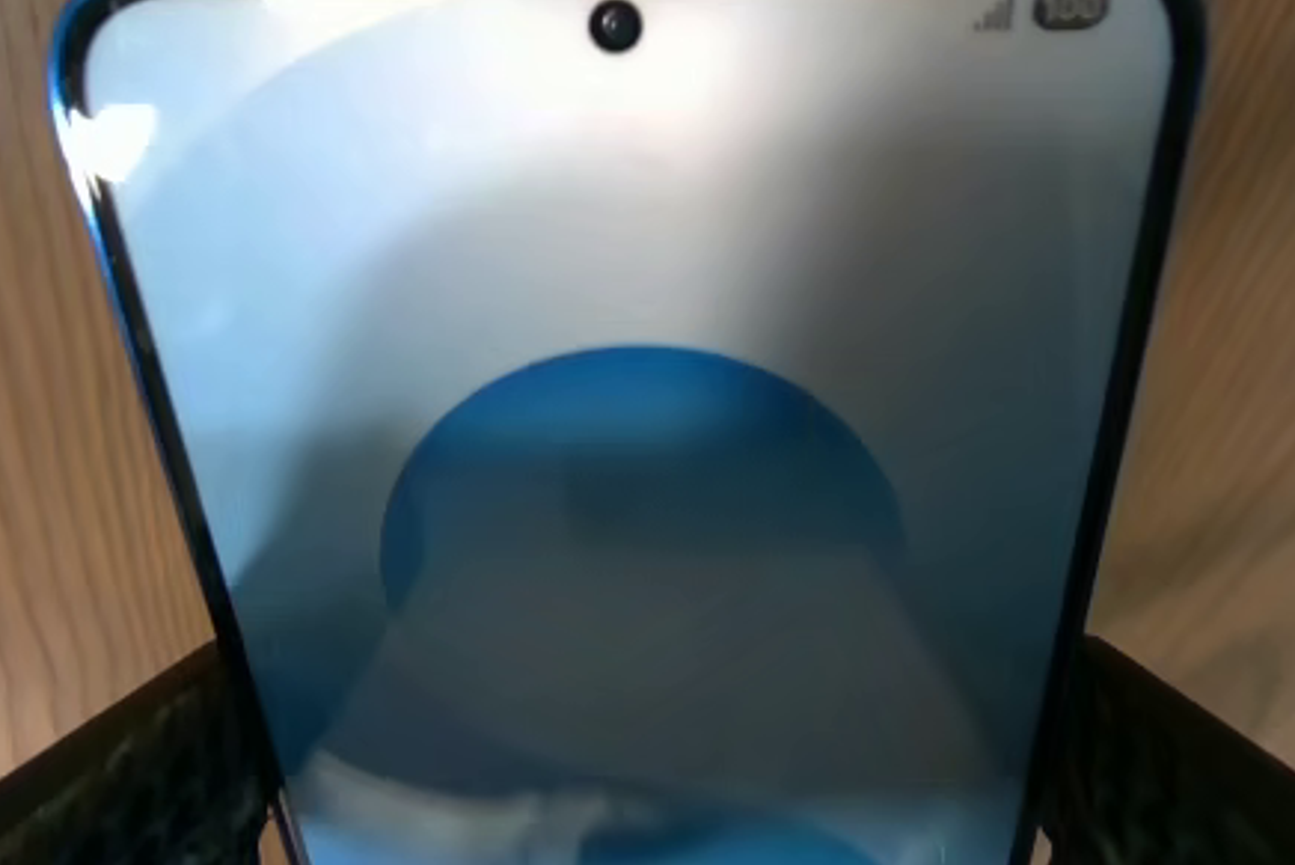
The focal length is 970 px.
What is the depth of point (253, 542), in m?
0.083
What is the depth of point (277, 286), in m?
0.075
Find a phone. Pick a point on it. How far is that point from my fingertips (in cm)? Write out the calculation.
Where the fingertips would meet: at (621, 702), depth ~ 9.5 cm
Phone: at (628, 236), depth ~ 7.3 cm
Forward = object depth - fingertip depth = 7.3 - 9.5 = -2.2 cm
Right of the fingertips ~ 0.1 cm
Down from the fingertips ~ -4.3 cm
Straight-line distance = sqrt(forward**2 + right**2 + down**2) = sqrt((-2.2)**2 + 0.1**2 + (-4.3)**2) = 4.8 cm
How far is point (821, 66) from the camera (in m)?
0.068
